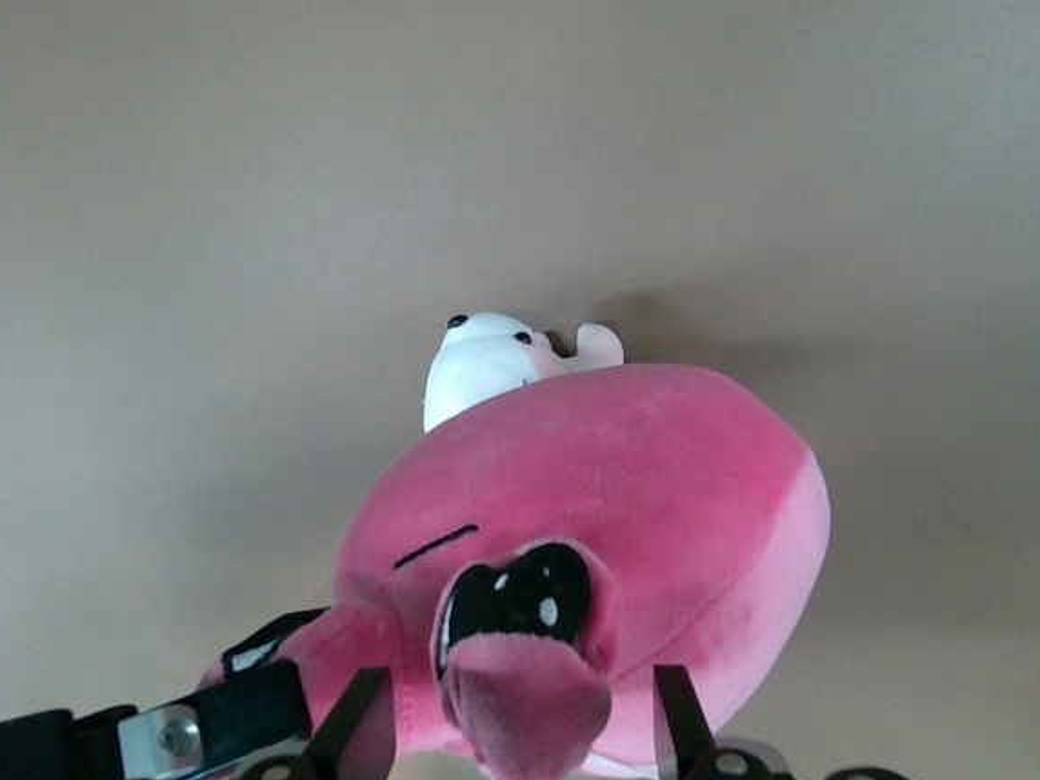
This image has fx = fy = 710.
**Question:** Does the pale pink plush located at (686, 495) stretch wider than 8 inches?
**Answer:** no

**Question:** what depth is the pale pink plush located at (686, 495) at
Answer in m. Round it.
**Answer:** approximately 0.20 meters

